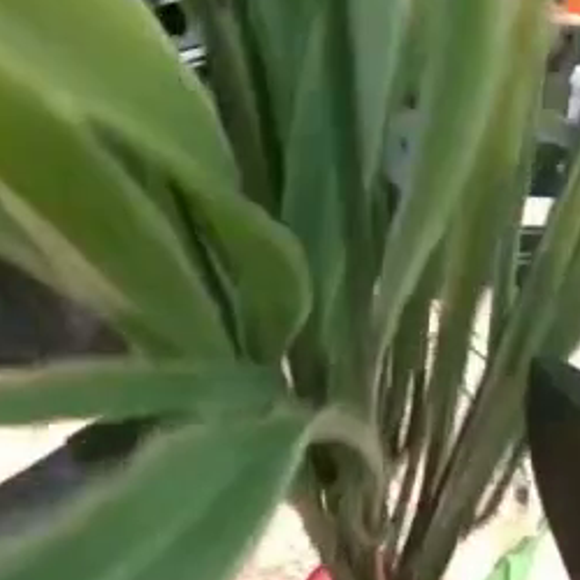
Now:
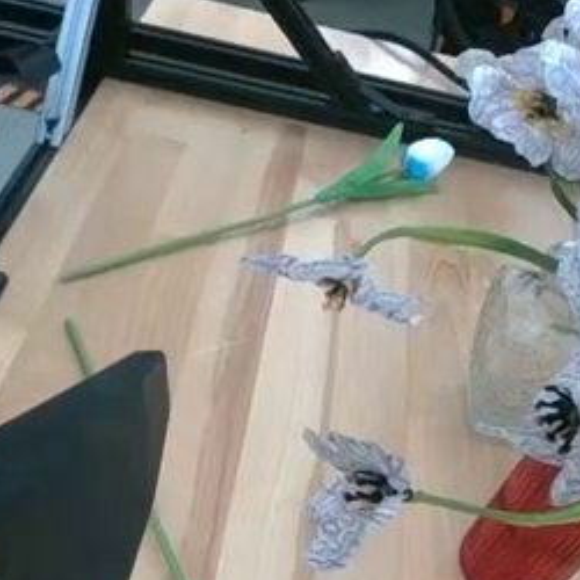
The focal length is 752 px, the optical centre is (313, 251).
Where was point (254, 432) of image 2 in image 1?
out of view
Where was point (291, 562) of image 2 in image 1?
out of view
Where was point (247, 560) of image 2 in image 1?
out of view
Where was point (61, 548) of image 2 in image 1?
on the gripper
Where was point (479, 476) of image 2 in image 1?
out of view
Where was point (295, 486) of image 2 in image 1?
out of view
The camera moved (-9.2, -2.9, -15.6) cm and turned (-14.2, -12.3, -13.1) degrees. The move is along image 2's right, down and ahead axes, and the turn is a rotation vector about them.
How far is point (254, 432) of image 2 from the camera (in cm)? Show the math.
In image 1: out of view, so can't triangulate
Depth ~ 42.6 cm
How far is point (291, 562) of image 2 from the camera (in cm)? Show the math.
In image 1: out of view, so can't triangulate
Depth ~ 37.6 cm
